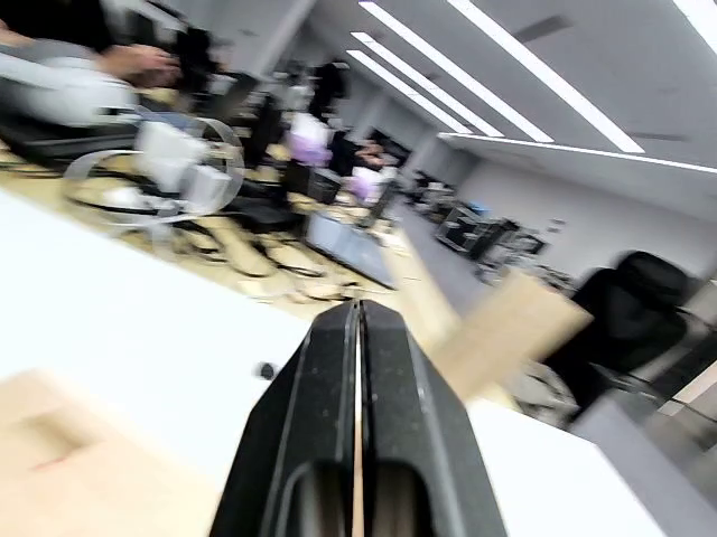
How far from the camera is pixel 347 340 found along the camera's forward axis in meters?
0.07

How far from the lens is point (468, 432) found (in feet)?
0.20

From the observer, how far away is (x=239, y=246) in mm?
563

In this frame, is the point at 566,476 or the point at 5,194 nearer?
the point at 5,194

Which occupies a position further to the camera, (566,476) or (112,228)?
(566,476)

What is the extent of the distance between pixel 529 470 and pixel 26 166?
777 millimetres

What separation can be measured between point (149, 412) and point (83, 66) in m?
0.53

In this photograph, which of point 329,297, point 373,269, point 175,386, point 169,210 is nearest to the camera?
point 175,386

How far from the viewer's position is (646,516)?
54.8 cm

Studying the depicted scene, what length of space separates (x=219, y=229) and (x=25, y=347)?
352mm

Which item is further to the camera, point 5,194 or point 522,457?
point 522,457

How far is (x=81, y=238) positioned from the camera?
367 mm

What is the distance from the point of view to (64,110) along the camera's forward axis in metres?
0.47

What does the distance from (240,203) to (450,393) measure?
2.245ft

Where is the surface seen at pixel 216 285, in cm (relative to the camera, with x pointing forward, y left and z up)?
(42.7, 17.8, 0.3)

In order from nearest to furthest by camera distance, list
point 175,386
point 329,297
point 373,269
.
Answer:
1. point 175,386
2. point 329,297
3. point 373,269

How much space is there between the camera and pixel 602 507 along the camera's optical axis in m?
0.50

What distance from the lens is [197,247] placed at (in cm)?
48.9

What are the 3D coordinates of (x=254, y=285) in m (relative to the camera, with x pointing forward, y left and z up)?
(0.488, 0.149, 0.004)

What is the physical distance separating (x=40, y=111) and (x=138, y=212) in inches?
8.49

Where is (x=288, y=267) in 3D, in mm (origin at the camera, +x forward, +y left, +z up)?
(591, 122, 36)

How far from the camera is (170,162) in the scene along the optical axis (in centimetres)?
50.5

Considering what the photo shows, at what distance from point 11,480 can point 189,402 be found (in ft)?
0.37
